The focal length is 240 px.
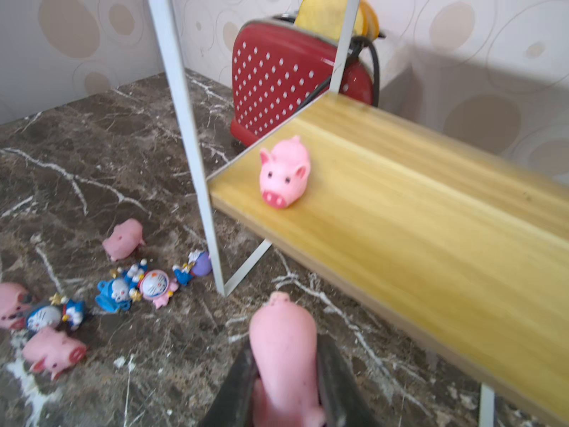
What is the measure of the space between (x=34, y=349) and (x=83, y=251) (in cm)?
11.8

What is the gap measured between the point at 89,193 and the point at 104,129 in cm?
16.8

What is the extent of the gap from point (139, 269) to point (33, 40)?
0.549 metres

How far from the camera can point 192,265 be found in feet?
0.884

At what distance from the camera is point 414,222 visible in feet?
0.524

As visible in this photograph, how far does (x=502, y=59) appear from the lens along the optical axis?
342 mm

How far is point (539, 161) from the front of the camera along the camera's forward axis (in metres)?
0.379

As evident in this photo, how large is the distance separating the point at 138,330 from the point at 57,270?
0.130 meters

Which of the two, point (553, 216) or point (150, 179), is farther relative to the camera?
point (150, 179)

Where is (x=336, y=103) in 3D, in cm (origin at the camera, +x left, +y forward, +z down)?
(-5.7, 25.9, -11.2)

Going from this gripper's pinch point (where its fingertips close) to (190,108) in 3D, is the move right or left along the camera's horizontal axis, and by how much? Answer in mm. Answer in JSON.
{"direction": "left", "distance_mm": 50}

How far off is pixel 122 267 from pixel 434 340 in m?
0.326

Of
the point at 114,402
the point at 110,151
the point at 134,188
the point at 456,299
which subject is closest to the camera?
the point at 456,299

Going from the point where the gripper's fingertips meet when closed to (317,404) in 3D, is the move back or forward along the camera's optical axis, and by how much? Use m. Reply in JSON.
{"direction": "back", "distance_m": 0.022}

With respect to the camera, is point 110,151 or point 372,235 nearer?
point 372,235

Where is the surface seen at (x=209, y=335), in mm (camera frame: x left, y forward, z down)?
(80, 256, 121)

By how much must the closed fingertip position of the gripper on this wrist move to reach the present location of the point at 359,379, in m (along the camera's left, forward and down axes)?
(-0.074, 0.147, 0.107)

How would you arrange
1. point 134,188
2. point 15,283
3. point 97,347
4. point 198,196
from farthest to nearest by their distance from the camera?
point 134,188, point 15,283, point 97,347, point 198,196

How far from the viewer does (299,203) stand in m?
0.162

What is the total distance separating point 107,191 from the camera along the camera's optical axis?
1.204ft

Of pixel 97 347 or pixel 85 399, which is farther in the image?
pixel 97 347

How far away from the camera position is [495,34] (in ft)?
1.088

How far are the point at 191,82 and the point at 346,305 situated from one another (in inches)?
24.59

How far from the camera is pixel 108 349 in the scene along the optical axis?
24.2 cm

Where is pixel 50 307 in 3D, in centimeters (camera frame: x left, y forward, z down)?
(22.7, 23.5, 8.5)

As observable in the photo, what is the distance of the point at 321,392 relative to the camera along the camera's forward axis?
75mm

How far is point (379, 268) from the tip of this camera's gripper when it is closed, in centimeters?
7.0
